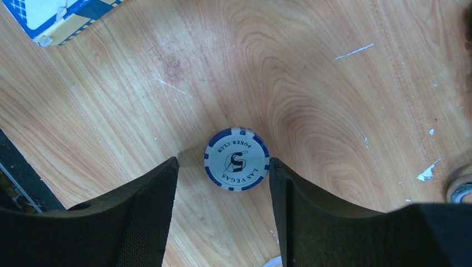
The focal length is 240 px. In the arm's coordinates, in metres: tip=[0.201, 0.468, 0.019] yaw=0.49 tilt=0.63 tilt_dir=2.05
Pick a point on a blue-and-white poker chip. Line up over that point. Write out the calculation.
Blue-and-white poker chip: at (236, 152)
Spot straight below the gripper: (224, 163)
Error right in the image ≈ 0.008 m
Error up in the image ≈ 0.008 m
Image right, in the arm's axes = (cos(yaw), sin(yaw)) = (cos(0.49), sin(0.49)) = (0.882, 0.471)
Image up, in the arm's axes = (-sin(yaw), cos(yaw)) = (-0.471, 0.882)
Move = error right * image right + error up * image up = 0.008 * (0.882, 0.471) + 0.008 * (-0.471, 0.882) = (0.003, 0.011) m
New position = tip + move = (0.201, 0.468) + (0.003, 0.011) = (0.204, 0.479) m
Distance to move = sqrt(0.003^2 + 0.011^2) = 0.011 m
Already lined up (within 0.02 m)? 0.011 < 0.02, so yes
